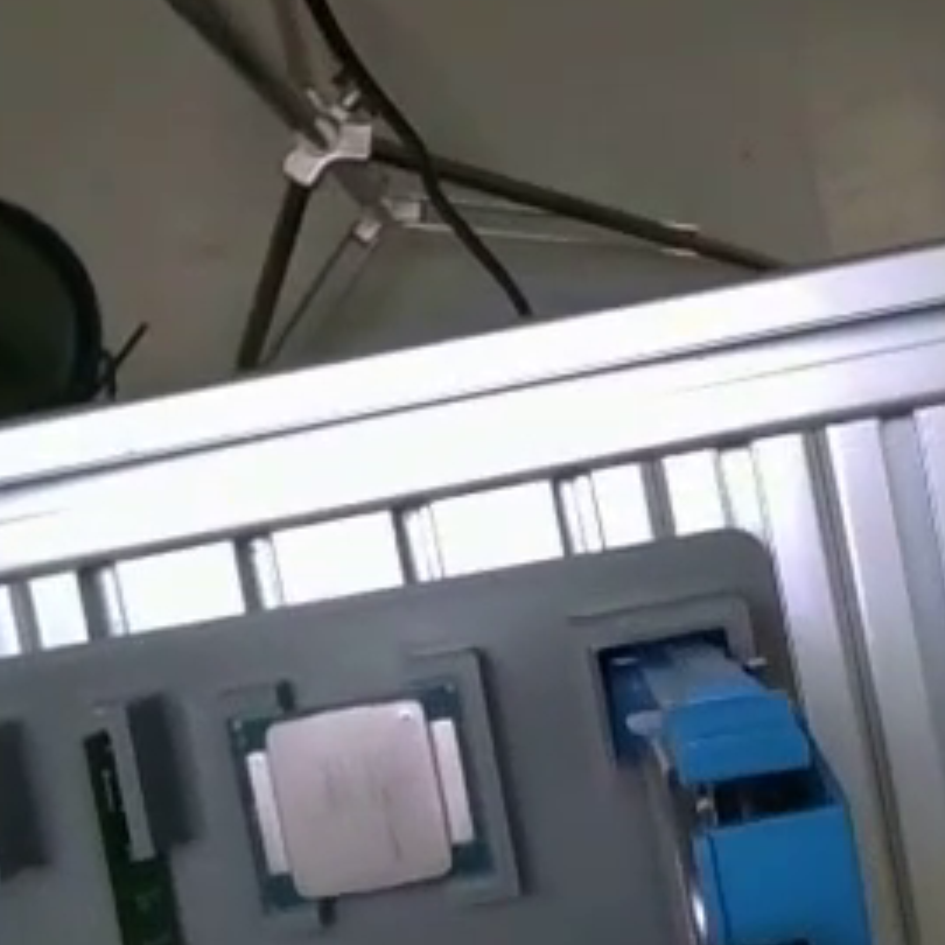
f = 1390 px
**Do you know how wide the square silver processor chip is (m)? Answer in JSON.**
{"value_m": 0.04}

